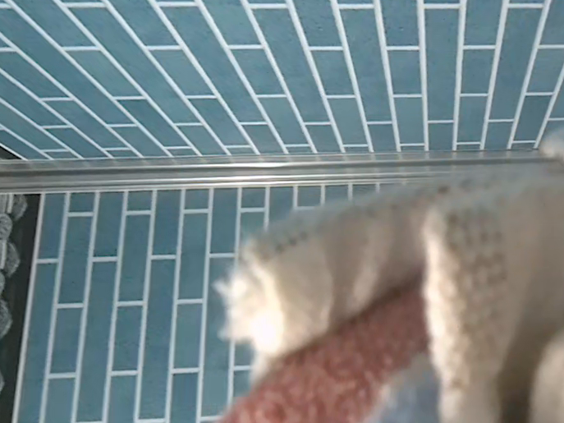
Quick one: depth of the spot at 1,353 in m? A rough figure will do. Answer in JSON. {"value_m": 0.91}
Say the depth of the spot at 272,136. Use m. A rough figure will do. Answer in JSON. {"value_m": 0.82}
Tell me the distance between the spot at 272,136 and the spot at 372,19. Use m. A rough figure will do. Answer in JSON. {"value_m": 0.28}
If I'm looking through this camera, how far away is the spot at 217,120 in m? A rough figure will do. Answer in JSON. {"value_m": 0.79}
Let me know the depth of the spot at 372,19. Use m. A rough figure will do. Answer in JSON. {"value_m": 0.57}
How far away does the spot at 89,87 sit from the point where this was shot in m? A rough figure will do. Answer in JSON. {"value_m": 0.75}
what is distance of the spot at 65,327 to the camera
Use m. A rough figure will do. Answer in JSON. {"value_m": 0.90}
